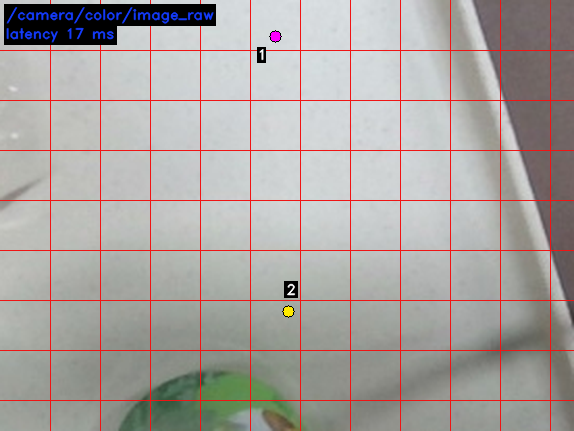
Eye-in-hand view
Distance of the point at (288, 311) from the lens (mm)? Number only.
201
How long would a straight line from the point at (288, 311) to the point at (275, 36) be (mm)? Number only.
67
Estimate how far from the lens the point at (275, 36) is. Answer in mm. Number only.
197
